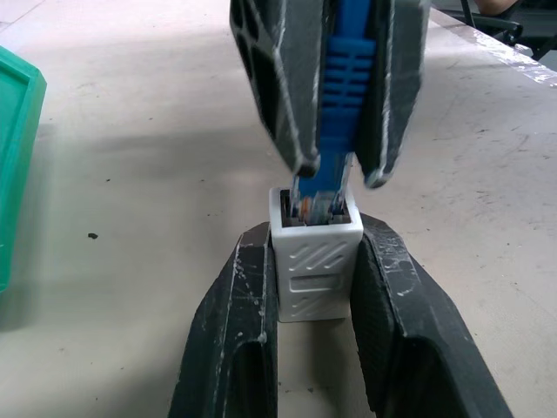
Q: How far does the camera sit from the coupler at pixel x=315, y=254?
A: Approx. 7.7 centimetres.
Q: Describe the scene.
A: Two black grippers work over a scuffed, pale tabletop. One holds a small white coupler while the other, from above, holds a blue cable with a clear plug at the coupler's opening. Part of a green container shows at the left edge.
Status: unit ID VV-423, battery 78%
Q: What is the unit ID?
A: VV-423
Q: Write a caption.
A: Robot grippers fit a blue cable's clear plug into a small white coupler above a worn tabletop.
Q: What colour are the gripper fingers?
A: Black
